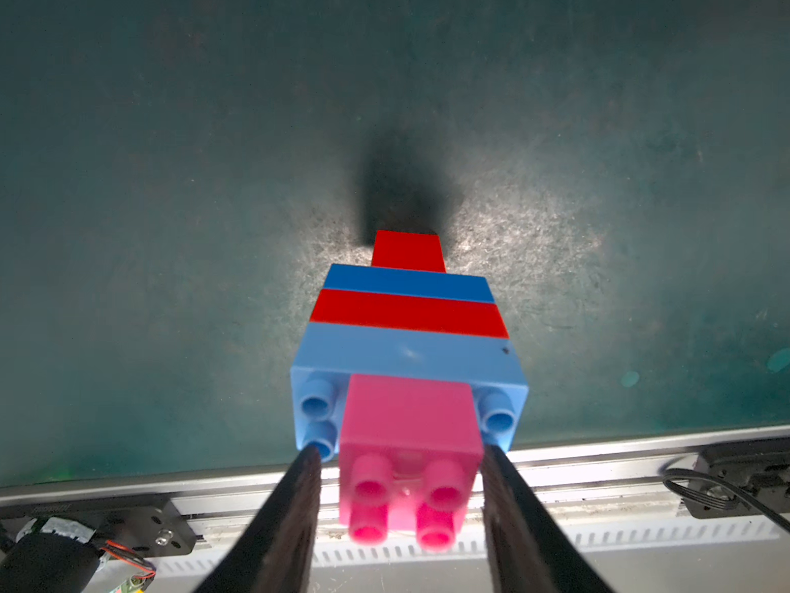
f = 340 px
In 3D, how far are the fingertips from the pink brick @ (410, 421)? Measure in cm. Distance is 2.6 cm.
